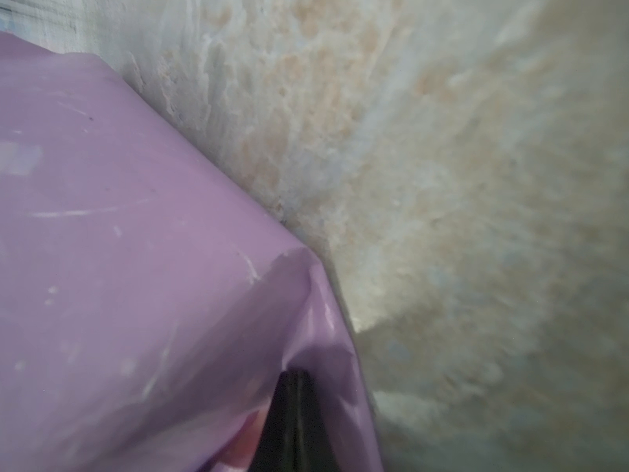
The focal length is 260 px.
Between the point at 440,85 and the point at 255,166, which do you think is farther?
the point at 255,166

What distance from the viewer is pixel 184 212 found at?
74 mm

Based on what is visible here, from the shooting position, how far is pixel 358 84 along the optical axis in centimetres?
6.5

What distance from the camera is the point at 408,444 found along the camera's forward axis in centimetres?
7.4

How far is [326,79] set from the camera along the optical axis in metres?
0.07

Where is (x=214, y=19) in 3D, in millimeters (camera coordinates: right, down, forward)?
(-36, -73, 93)

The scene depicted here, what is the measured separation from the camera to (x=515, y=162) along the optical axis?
0.164 feet

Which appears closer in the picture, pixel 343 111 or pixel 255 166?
pixel 343 111

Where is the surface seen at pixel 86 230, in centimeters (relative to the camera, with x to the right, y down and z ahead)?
(-5.7, -0.1, 6.1)

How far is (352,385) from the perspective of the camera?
0.260 ft

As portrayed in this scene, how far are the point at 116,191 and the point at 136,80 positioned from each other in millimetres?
113

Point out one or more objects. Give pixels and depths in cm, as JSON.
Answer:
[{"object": "paper", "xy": [100, 266], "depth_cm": 5.7}]

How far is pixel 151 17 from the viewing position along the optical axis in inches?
4.75

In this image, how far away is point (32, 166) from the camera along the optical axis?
0.230 ft

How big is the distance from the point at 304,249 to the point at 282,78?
0.05 m

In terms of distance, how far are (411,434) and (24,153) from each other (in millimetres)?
134

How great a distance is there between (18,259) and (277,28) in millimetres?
86

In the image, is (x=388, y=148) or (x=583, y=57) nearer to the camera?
(x=583, y=57)
